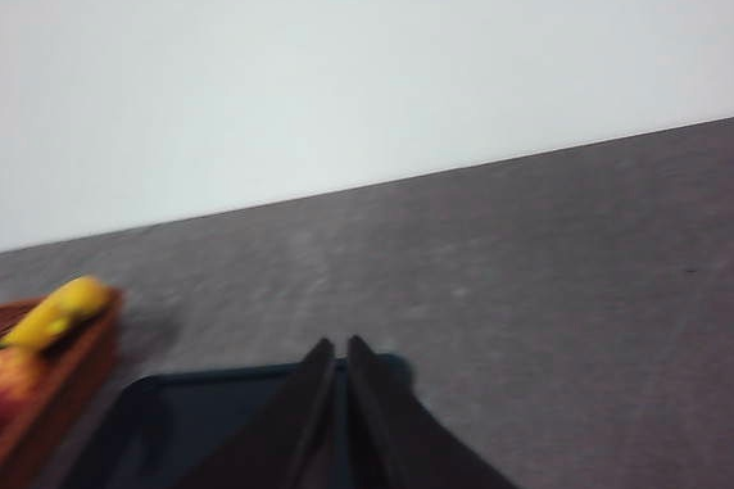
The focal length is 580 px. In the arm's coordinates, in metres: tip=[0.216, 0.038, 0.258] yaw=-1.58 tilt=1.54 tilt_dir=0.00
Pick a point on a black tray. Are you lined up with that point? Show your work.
Black tray: at (175, 426)
Where the gripper would land if lowered straight down: below the image
Gap right in the image ~ -0.206 m
Gap up in the image ~ 0.270 m
Image right, in the arm's axes = (cos(yaw), sin(yaw)) = (cos(-1.58), sin(-1.58)) = (-0.009, -1.000)
Image up, in the arm's axes = (-sin(yaw), cos(yaw)) = (1.000, -0.009)
Move = gap right * image right + gap up * image up = -0.206 * (-0.009, -1.000) + 0.270 * (1.000, -0.009) = (0.272, 0.204) m
New position = tip + move = (0.216, 0.038) + (0.272, 0.204) = (0.488, 0.242) m
Distance to move = sqrt(0.272**2 + 0.204**2) = 0.340 m
Lined up (within 0.02 m)? 0.340 >= 0.02, so no
